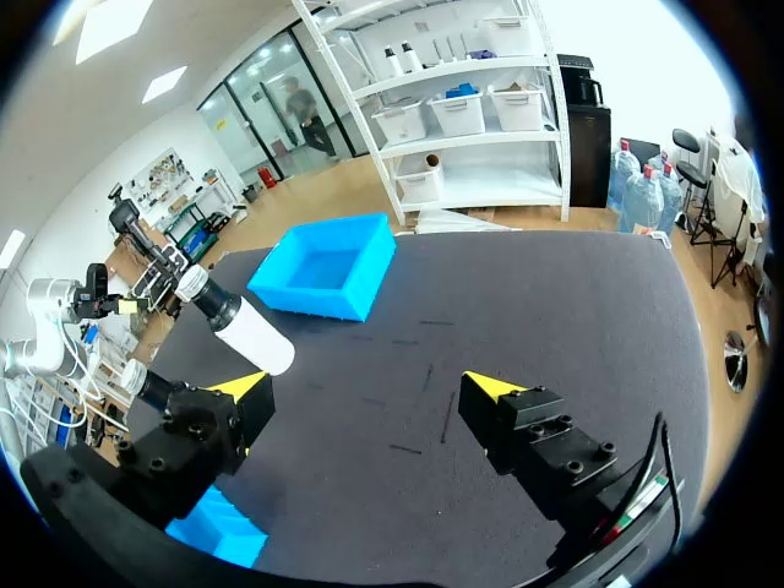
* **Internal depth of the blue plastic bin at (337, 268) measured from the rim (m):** 0.068
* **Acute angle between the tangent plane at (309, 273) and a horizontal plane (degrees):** 3
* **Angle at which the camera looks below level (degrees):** 46
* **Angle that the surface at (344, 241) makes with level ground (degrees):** 83
